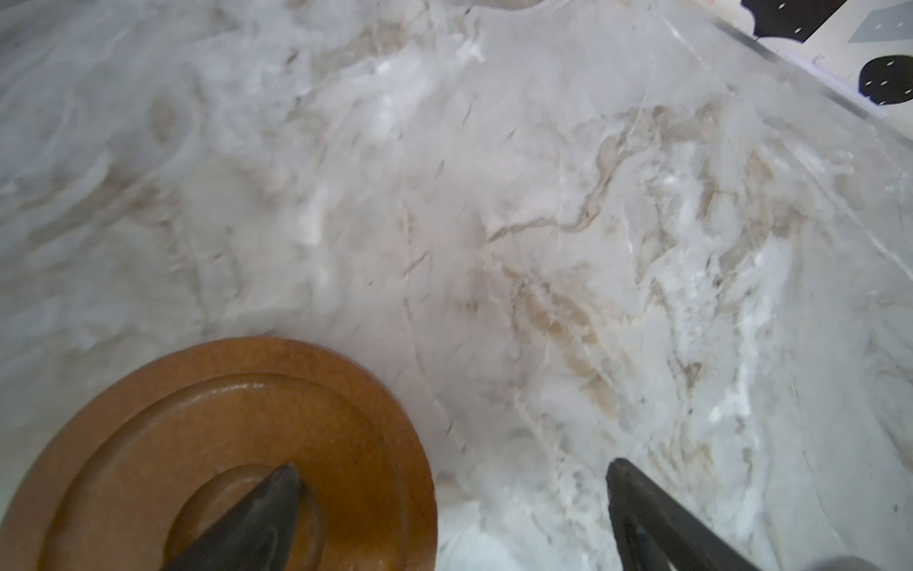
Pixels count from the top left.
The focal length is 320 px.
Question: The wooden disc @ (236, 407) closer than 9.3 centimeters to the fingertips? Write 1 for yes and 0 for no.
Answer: 1

